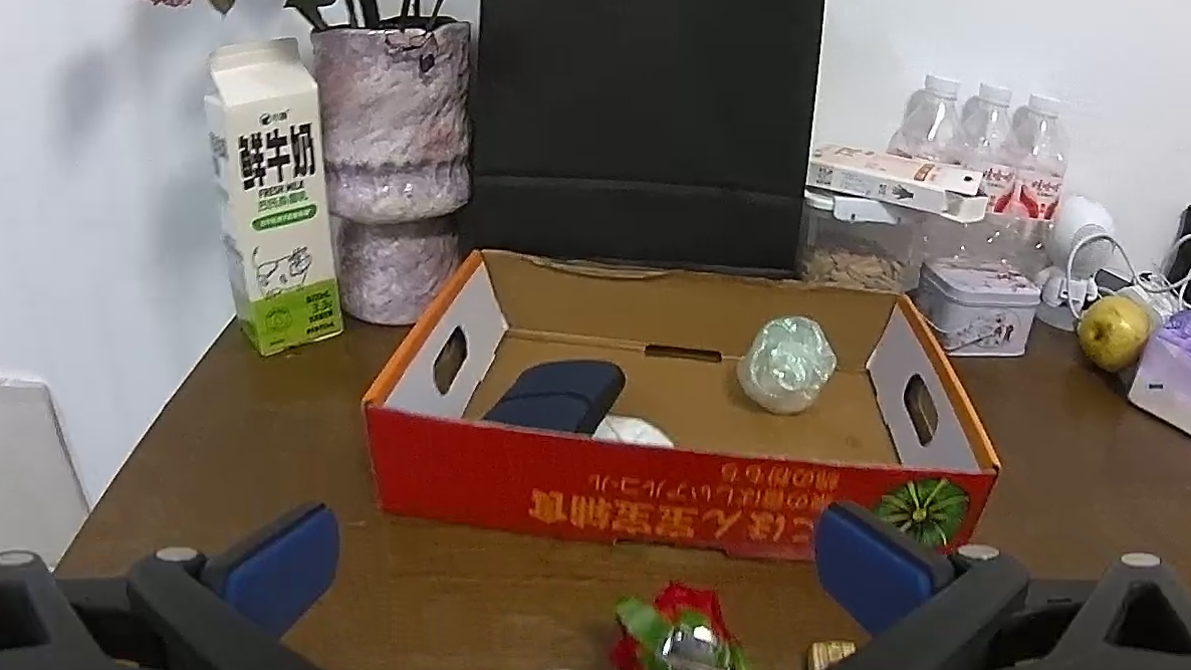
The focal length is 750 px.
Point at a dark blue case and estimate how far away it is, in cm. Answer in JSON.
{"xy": [557, 394], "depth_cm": 44.2}
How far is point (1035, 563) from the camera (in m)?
0.368
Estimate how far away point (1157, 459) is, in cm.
45.5
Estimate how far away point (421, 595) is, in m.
0.349
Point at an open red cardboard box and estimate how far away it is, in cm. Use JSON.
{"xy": [683, 504], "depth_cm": 36.6}
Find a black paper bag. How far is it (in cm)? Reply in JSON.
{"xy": [648, 97], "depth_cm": 53.4}
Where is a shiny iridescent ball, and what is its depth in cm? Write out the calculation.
Pixel: (785, 364)
Endpoints: (760, 407), (816, 321)
Size in the image = √((816 − 760)² + (407 − 321)²) = 103 px
True size ≈ 7.0 cm
Depth = focal length × true size / size in the image = 750 × 7.0 / 103 = 51.0 cm
